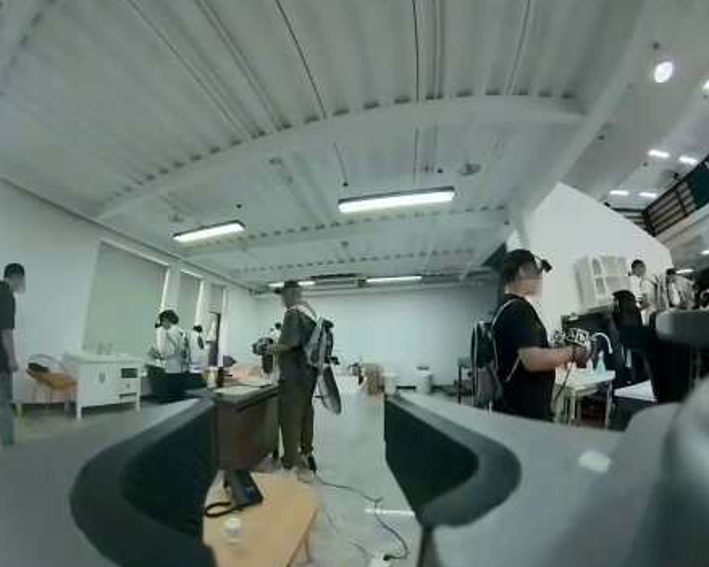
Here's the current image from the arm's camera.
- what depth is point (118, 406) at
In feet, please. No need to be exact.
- About 7 ft.
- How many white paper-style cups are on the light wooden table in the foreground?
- One
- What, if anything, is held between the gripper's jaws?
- The gripper isn't holding anything.
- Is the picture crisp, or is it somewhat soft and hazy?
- Somewhat soft and hazy
